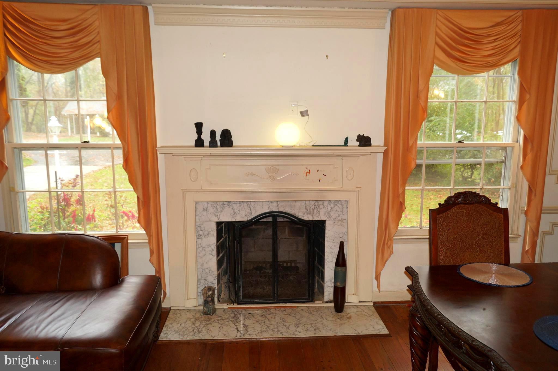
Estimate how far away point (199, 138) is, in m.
3.201
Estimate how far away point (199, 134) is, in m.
3.201
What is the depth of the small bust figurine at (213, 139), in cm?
322.5
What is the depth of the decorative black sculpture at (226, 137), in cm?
326.5
